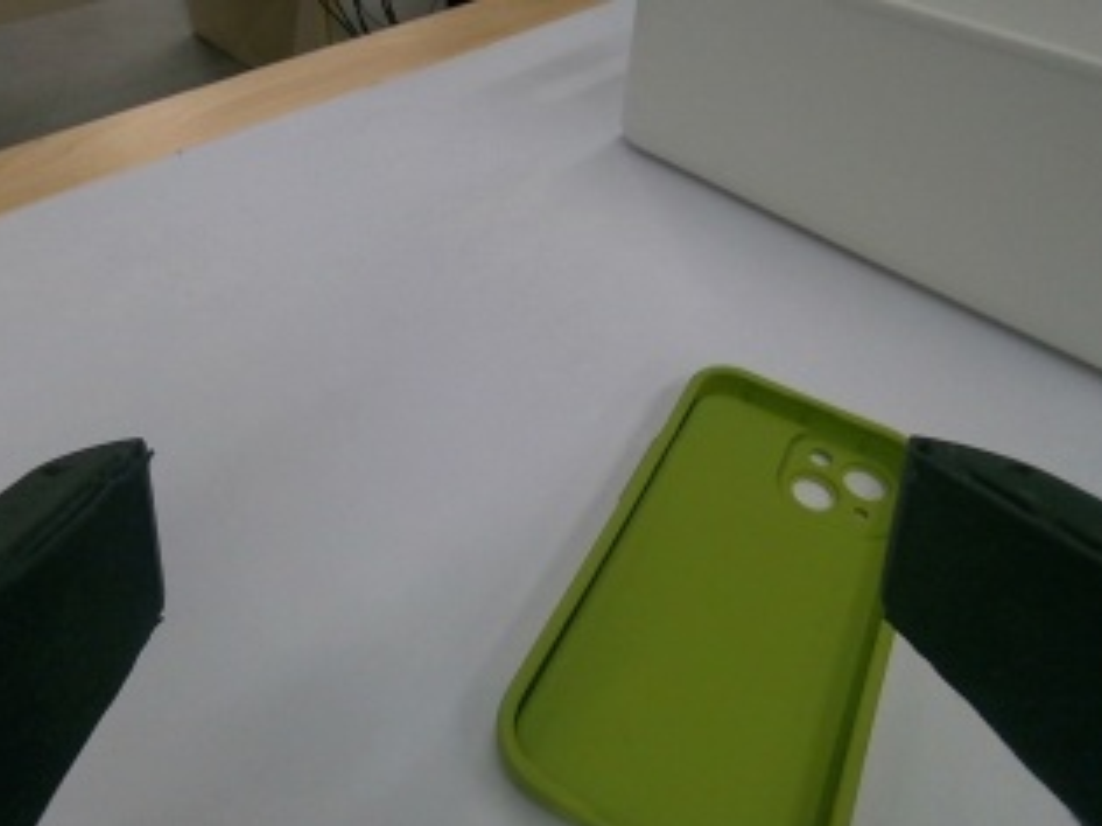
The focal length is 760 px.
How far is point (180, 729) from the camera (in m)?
0.179
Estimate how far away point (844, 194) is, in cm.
29.9
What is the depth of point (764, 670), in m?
0.192
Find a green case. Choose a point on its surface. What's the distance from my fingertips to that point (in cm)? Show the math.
Where the fingertips would meet: at (507, 470), depth ≈ 11.4 cm
Green case: at (683, 719), depth ≈ 18.3 cm
Forward = object depth − fingertip depth = 18.3 − 11.4 = 6.9 cm
Right of the fingertips ≈ 4.9 cm
Down from the fingertips ≈ 6.5 cm
Straight-line distance = √(forward² + right² + down²) = √(6.9² + 4.9² + 6.5²) = 10.7 cm
